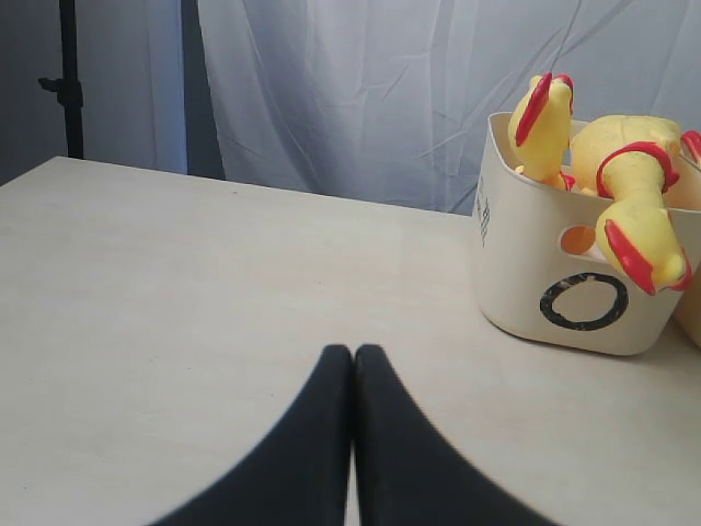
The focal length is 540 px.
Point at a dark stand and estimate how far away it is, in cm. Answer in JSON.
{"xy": [71, 78], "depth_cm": 76.0}
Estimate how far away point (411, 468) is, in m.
0.07
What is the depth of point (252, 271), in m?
0.52
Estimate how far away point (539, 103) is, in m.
0.33
